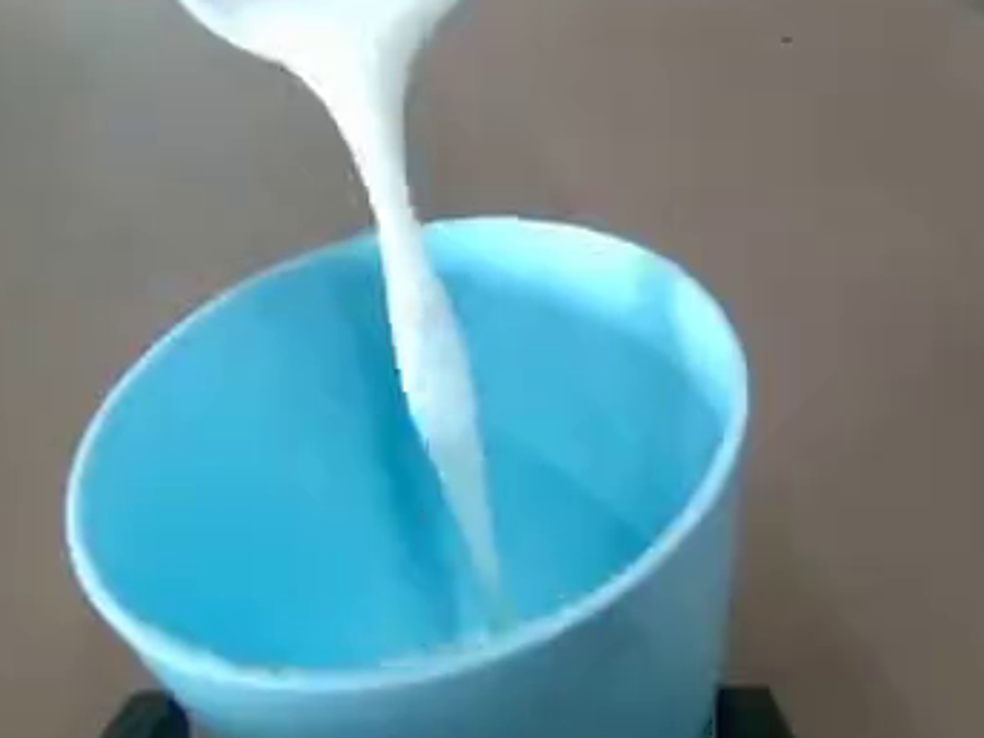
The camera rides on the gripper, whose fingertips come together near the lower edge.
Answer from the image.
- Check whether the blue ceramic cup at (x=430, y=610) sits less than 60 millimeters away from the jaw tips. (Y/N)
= Y.
